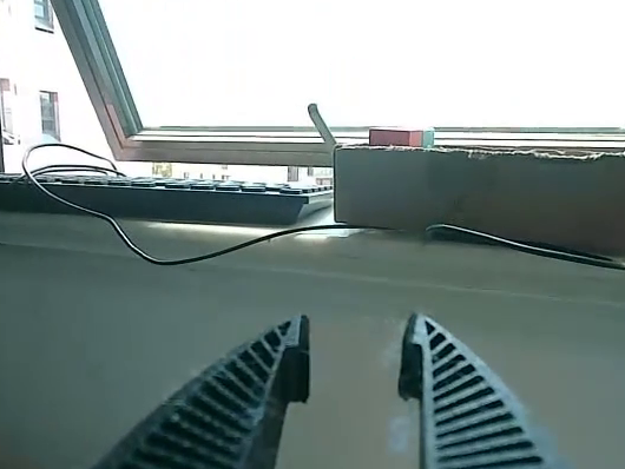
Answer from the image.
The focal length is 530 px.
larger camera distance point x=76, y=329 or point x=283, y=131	Point x=283, y=131
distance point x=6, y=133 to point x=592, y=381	68.5 centimeters
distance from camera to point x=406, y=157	30.4 centimeters
